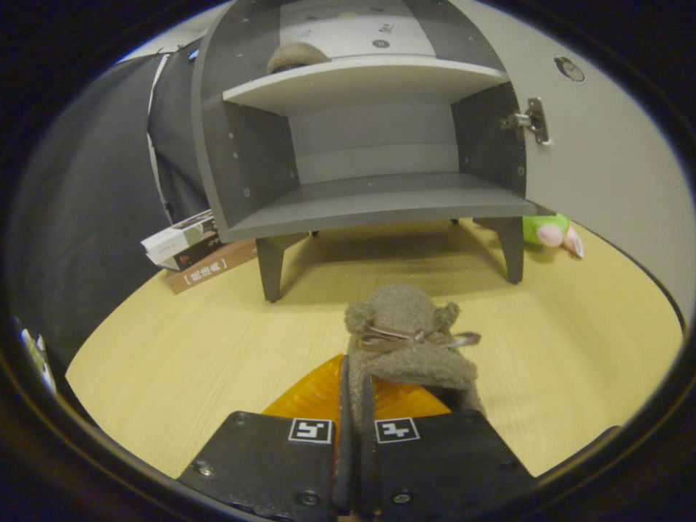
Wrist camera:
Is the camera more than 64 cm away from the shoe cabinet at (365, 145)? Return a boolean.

False

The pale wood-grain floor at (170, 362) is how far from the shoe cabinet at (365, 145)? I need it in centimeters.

51.3 cm

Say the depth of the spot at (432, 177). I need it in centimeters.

35.2 cm

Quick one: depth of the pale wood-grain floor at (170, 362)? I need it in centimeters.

20.1 cm

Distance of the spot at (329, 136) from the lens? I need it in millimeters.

407 mm

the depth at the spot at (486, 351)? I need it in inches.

6.8 in

